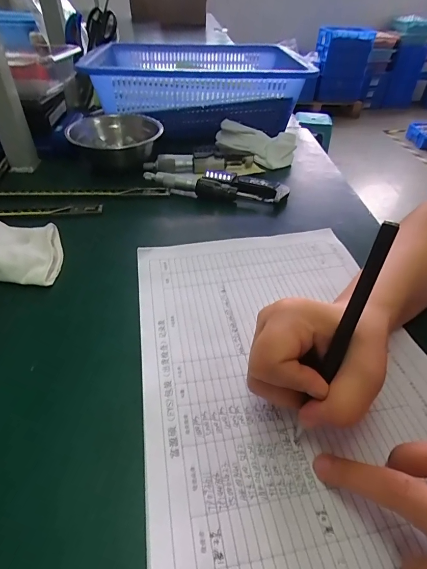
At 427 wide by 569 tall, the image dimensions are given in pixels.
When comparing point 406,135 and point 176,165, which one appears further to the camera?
point 406,135

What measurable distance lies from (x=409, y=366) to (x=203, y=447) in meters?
0.162

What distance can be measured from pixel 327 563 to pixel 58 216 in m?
0.381

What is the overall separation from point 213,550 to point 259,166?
1.489 feet

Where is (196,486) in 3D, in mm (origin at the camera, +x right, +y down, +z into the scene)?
(-10, 115, 191)

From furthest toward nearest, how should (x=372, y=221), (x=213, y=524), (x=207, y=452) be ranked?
(x=372, y=221), (x=207, y=452), (x=213, y=524)

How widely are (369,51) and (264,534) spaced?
2906 millimetres

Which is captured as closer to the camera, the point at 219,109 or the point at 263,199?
the point at 263,199

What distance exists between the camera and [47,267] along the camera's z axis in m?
0.313

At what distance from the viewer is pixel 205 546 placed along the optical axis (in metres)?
0.170

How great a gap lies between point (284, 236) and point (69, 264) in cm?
22.6

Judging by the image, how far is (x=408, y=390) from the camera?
236 mm

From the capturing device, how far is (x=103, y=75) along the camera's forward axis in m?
0.448

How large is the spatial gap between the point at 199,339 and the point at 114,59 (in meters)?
0.590

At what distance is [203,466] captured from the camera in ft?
0.652

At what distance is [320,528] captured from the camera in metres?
0.178

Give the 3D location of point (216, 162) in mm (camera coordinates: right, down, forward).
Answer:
(5, -169, 464)

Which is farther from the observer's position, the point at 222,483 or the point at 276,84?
the point at 276,84

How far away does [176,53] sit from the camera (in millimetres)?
610

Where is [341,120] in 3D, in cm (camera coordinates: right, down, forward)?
(93.5, -120.0, 247.2)

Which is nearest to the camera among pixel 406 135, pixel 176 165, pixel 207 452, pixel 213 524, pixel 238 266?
pixel 213 524

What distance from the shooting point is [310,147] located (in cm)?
54.4

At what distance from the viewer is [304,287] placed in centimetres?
31.0
